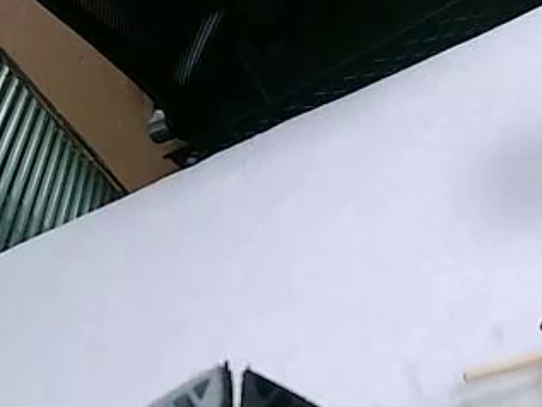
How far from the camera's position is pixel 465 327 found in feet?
1.12

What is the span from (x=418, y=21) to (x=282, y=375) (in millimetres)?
482

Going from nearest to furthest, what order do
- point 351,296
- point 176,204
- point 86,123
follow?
point 351,296
point 176,204
point 86,123

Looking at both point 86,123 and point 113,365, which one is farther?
point 86,123

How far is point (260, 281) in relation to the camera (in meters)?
0.43

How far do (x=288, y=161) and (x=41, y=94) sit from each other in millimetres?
601

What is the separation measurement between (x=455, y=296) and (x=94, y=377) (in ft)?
0.70

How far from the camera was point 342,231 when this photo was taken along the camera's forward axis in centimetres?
42.9

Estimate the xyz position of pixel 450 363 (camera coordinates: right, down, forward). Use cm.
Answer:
(7.7, 6.9, 33.2)

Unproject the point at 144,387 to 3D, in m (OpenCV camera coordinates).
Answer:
(-0.069, 0.100, 0.419)

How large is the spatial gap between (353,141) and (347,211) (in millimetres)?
63

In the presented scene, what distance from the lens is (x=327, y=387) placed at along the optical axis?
357mm

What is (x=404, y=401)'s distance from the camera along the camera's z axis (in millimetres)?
330

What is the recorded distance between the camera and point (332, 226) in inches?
17.21

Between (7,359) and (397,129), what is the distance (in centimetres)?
28.9

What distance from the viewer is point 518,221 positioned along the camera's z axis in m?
0.37

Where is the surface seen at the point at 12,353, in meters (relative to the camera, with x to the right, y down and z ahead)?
(-0.169, 0.098, 0.502)

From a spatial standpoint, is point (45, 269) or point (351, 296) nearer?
point (351, 296)

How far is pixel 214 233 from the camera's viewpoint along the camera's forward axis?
485mm

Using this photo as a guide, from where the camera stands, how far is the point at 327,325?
15.12 inches

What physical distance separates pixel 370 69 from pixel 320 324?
1.501ft

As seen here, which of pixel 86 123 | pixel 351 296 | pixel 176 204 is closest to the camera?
pixel 351 296
